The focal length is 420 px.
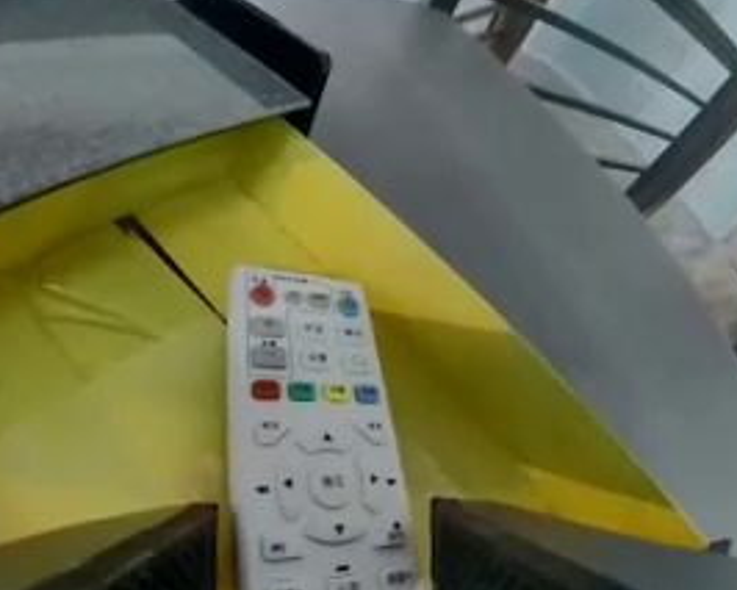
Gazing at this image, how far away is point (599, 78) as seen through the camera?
4.200 m

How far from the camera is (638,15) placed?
3545mm

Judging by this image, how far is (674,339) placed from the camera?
29.0cm

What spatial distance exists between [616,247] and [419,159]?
0.183 m

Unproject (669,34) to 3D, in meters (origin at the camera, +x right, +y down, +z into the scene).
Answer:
(3.044, -2.579, 3.370)

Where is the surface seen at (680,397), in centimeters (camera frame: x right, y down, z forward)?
(21.7, 7.0, 25.5)

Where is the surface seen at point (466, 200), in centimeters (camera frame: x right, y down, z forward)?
(6.8, -6.5, 28.4)

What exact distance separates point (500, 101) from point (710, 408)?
13.47 inches

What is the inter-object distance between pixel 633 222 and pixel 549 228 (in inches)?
5.33

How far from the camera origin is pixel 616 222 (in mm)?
354

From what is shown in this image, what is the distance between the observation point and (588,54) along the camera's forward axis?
4226mm

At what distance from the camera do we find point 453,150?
31.3 cm

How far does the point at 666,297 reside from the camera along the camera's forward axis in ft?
1.042

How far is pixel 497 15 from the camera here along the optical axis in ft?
8.858

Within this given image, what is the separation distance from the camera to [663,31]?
3401mm
